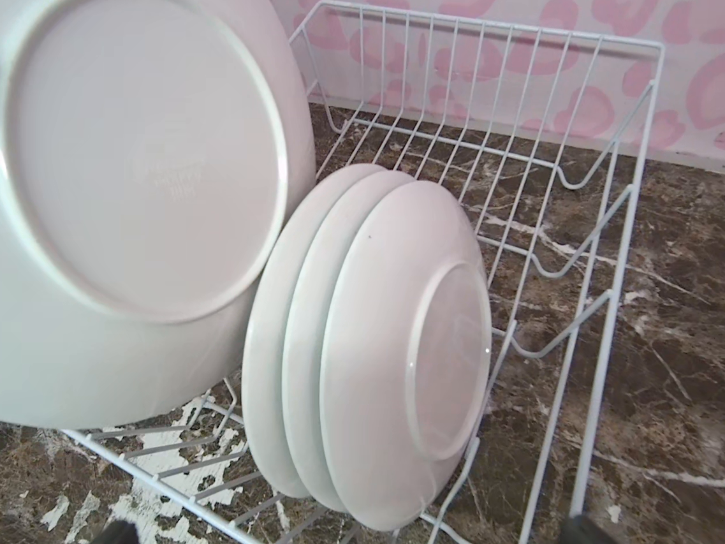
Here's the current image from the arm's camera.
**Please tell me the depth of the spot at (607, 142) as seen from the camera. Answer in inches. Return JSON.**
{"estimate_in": 19.2}

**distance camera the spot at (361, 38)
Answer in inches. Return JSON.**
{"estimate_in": 20.8}

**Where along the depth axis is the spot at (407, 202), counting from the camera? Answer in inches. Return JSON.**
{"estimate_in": 9.0}

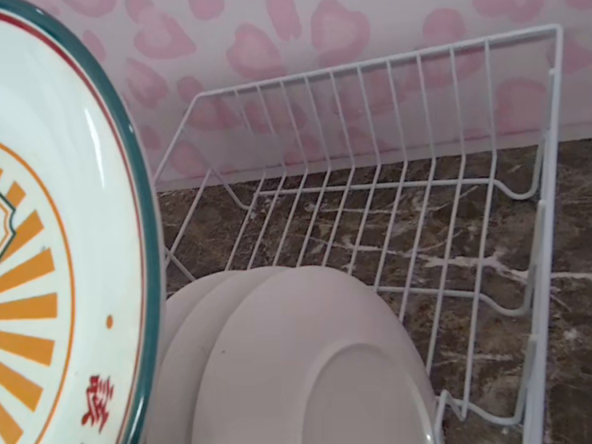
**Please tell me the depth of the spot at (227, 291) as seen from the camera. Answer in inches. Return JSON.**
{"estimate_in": 11.6}

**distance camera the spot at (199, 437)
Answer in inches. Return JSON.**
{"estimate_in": 9.3}

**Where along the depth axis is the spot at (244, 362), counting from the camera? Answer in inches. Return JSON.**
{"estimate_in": 10.0}

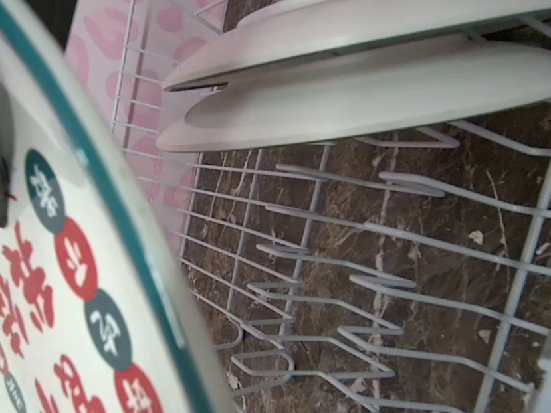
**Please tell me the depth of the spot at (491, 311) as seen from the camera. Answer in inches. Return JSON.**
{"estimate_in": 10.7}

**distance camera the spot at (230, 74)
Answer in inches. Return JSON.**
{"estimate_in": 7.4}

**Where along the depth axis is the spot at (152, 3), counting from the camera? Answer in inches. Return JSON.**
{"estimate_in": 21.5}

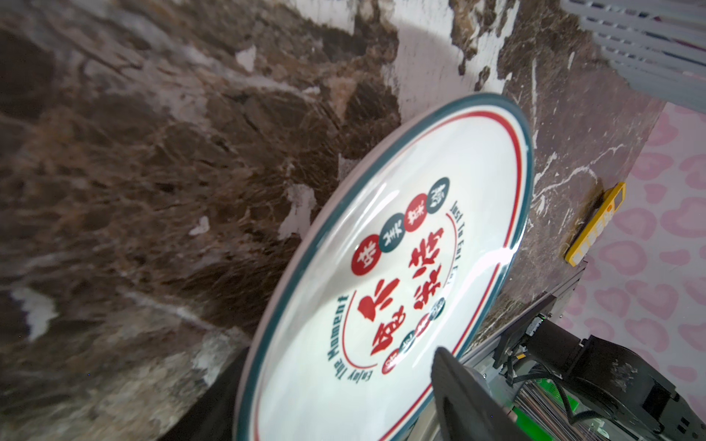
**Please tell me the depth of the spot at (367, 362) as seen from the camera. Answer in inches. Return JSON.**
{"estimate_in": 5.8}

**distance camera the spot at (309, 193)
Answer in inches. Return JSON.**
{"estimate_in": 4.0}

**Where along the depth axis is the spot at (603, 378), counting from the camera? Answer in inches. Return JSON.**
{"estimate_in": 12.7}

